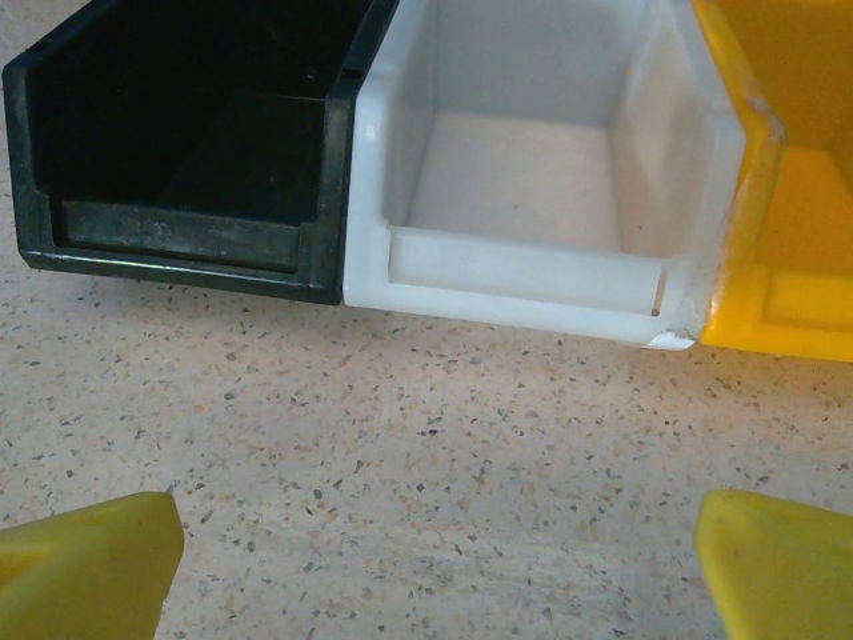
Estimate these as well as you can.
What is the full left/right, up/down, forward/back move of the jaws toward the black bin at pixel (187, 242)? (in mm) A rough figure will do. About 87 millimeters left, 17 millimeters up and 109 millimeters forward.
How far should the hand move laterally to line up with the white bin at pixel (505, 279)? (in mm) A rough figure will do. 24 millimeters right, approximately.
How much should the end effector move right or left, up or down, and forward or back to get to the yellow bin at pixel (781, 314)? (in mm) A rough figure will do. Approximately 113 millimeters right, 1 millimeter up and 85 millimeters forward.
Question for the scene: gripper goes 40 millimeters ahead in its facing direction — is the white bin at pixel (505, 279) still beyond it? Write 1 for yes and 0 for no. 1
